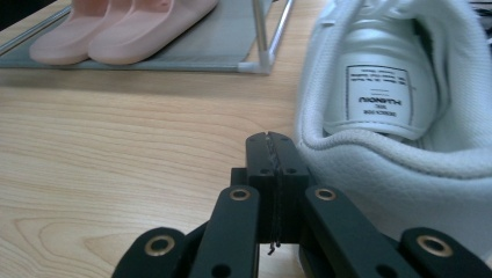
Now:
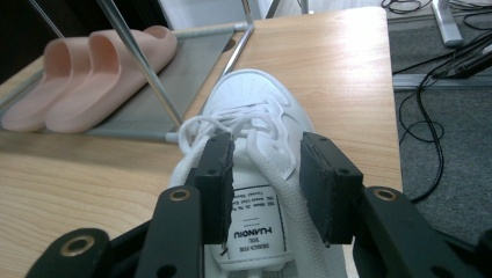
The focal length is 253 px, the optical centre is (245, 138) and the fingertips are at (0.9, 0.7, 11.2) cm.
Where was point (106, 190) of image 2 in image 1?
[176, 115]
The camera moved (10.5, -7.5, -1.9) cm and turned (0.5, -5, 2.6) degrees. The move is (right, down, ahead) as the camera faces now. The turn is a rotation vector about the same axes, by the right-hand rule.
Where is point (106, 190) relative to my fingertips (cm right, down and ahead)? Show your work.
Same point in image 1: (176, 115)
Lens distortion: small
Without the rotation = (176, 115) rotated by (-0.5, 5, -2.6) degrees = (198, 120)
Shift in x = 198 - 106 = 92 px
Pixels from centre = 198 - 245 = -47 px
Depth = (focal length * move right - pixels from centre * move ahead) / shift = (253 * 10.5 - (-47) * (-1.9)) / 92 = (2656.5 - 89.3) / 92 = 2567.2 / 92 = 27.9 cm
Right of the camera = (x - centre x) * depth / focal length = (106 - 245) * 27.9 / 253 = -15.3 cm
Down from the camera = (y - centre y) * depth / focal length = (190 - 138) * 27.9 / 253 = 5.7 cm
From the fingertips = (right, down, depth) - fingertips = (-15.3, 5.7, 27.9) - (0.9, 0.7, 11.2) = (-16.2, 5.0, 16.7) cm
Between the fingers? no
